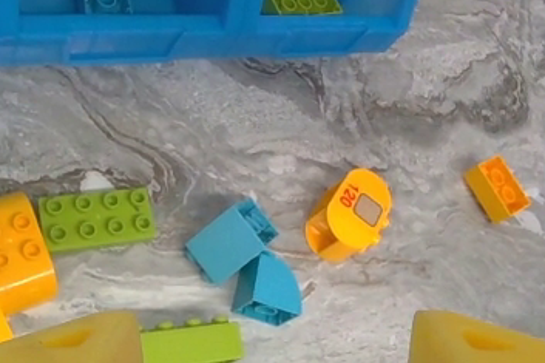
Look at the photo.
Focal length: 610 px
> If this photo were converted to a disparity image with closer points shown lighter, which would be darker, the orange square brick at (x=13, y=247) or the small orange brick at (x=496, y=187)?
the small orange brick
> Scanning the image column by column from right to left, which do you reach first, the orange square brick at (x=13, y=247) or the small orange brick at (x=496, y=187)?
the small orange brick
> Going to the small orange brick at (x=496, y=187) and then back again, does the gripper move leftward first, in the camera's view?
no
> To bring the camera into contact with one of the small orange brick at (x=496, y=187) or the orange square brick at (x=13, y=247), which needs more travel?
the small orange brick
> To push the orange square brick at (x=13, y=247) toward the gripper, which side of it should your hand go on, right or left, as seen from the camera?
left
